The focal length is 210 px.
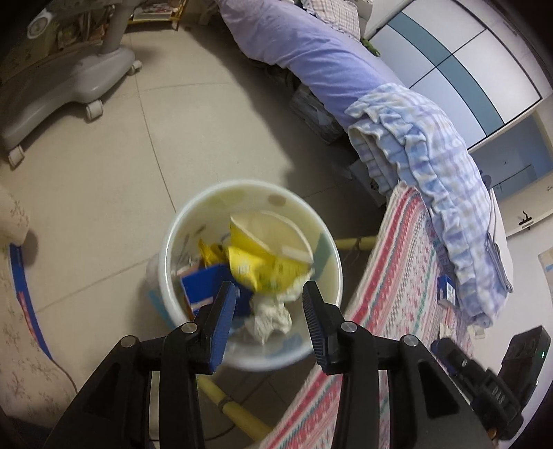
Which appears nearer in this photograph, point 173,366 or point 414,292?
point 173,366

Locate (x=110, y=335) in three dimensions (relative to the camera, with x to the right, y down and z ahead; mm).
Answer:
(-343, 220, 318)

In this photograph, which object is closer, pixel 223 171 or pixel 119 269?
pixel 119 269

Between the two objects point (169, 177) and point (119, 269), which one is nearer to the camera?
point (119, 269)

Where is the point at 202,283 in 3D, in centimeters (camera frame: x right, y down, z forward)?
(-7.5, 5.5, 21.8)

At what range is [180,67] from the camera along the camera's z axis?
0.649 m

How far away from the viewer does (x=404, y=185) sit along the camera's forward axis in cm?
38.3

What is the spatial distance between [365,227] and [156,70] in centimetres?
111.1

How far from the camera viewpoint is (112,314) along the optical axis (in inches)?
13.26

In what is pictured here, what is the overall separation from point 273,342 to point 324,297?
0.077m

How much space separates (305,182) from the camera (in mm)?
722

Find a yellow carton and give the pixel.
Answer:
(263, 262)

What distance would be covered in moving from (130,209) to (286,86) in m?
0.926

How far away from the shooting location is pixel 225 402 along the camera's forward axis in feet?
0.852

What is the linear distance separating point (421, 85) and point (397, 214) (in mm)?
2438

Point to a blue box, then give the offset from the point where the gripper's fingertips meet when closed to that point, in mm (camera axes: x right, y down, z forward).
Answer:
[202,284], offset (-74, 22, 89)

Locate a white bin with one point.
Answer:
(194, 220)

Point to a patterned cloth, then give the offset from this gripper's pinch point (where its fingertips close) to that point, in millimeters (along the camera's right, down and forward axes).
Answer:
[408, 262], offset (241, 17, 183)

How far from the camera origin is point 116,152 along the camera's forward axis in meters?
0.442

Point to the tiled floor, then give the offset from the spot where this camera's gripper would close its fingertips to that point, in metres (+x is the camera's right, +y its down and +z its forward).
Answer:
[103,180], offset (-0.429, -0.171, 0.278)

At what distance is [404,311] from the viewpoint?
0.271 m

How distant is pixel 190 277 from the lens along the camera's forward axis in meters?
0.211

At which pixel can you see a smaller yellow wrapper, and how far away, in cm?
[209,250], 28.1 cm
